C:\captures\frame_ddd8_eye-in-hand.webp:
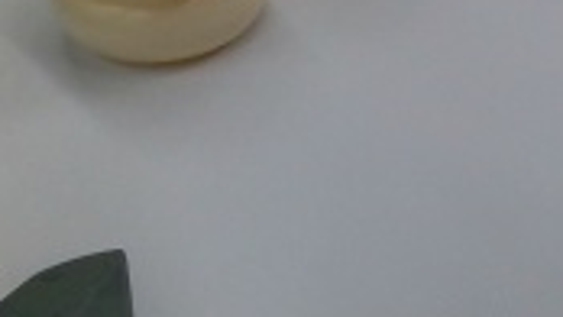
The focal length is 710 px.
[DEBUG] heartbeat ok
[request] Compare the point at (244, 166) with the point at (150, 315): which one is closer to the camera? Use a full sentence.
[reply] The nearer to the camera, of the point at (244, 166) and the point at (150, 315), is the point at (150, 315).
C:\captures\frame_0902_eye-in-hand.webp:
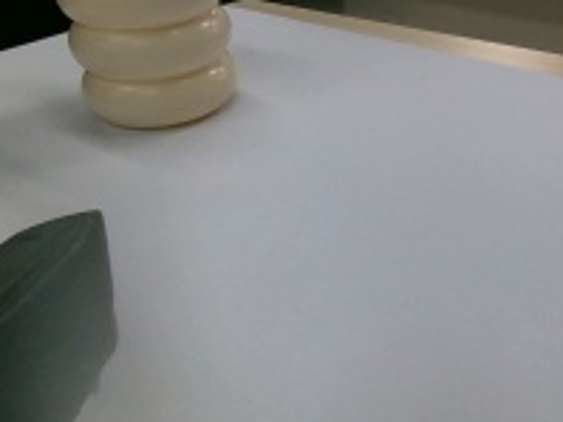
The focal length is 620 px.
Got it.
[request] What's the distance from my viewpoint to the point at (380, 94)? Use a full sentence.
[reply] In this image, the depth of the point at (380, 94) is roughly 42.1 cm.
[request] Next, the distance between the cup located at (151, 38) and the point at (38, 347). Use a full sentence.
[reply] The direct distance between the cup located at (151, 38) and the point at (38, 347) works out to 32.5 cm.
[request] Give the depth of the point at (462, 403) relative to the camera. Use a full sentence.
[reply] The z-distance from the camera to the point at (462, 403) is 20.3 cm.
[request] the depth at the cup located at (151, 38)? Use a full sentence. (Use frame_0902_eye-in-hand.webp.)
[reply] The picture puts the cup located at (151, 38) at a depth of 37.2 cm.
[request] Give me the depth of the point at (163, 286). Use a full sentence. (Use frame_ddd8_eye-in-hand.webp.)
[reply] Along the camera's viewing axis, the point at (163, 286) is 24.8 cm out.
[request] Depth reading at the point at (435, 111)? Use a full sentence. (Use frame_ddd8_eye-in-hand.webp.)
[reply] The distance from the camera to the point at (435, 111) is 30.5 cm.
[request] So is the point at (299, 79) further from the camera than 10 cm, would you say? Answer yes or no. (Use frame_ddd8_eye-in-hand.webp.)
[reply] yes
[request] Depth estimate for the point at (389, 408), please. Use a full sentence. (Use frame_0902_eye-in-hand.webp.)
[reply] From where the picture was taken, the point at (389, 408) is about 20.5 cm away.
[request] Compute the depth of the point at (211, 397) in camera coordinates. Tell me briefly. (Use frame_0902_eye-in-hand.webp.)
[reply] The depth of the point at (211, 397) is 21.9 cm.
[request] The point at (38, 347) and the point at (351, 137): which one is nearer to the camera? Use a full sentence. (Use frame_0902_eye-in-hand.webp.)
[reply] Out of the point at (38, 347) and the point at (351, 137), closest to the camera is the point at (38, 347).
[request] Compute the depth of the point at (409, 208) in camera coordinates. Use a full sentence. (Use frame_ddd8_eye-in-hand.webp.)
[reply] Relative to the camera, the point at (409, 208) sits at a depth of 26.4 cm.
